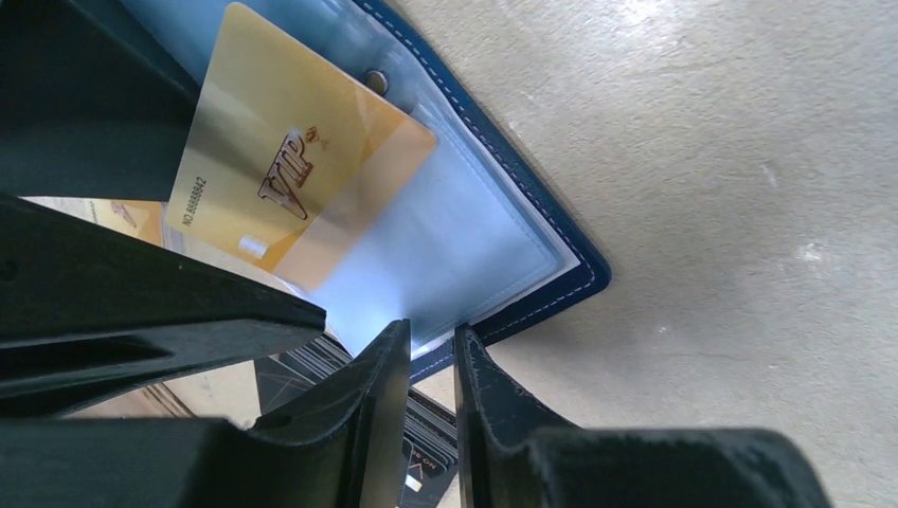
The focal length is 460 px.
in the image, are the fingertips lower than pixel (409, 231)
yes
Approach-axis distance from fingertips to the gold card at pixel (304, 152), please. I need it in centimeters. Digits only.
2.4
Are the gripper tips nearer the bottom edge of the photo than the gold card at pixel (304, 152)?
yes
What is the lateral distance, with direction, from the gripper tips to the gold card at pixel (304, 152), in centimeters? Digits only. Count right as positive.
-3.4
